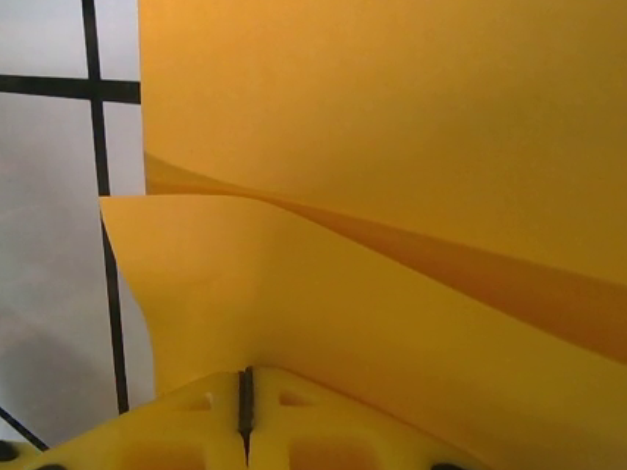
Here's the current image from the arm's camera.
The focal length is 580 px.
how far away is the orange-yellow paper sheet at (426, 43) from the camera in this shot
Measure in centimetres. Number only. 6.5
to reach the orange-yellow paper sheet at (426, 43) do the jaws go right? Return a boolean. True
